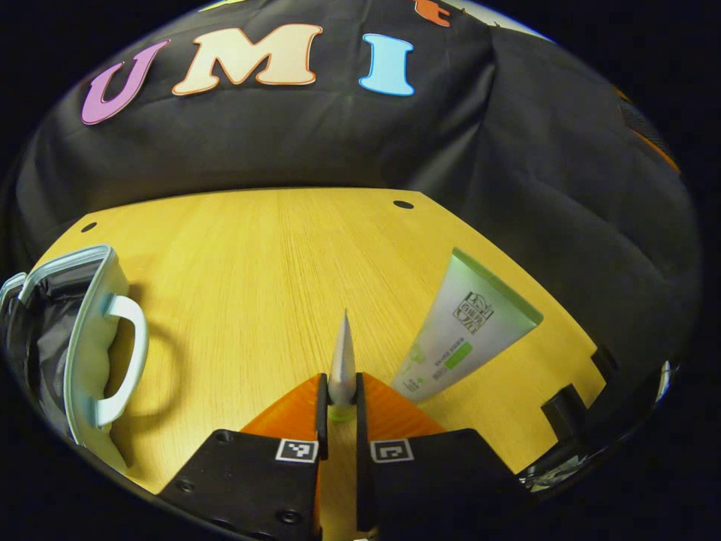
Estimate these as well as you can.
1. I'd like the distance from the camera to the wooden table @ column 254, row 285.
27.6 cm
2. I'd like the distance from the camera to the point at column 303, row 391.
11.1 cm
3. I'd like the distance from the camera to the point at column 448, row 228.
52.4 cm
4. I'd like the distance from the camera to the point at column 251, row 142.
45.8 cm
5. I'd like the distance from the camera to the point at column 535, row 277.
65.0 cm
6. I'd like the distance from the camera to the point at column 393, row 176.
65.4 cm
